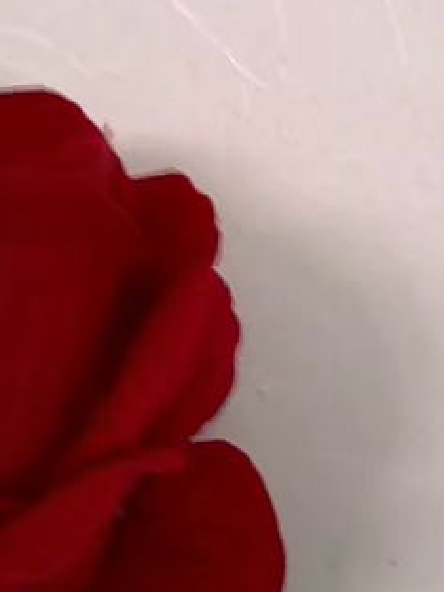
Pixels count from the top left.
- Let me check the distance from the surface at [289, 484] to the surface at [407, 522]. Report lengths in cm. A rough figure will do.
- about 2 cm
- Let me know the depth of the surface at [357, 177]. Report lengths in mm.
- about 111 mm
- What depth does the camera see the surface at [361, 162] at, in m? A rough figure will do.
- about 0.11 m
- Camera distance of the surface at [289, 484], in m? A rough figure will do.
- about 0.11 m
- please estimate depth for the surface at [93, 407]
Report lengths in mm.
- about 85 mm
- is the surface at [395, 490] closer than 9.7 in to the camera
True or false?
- true
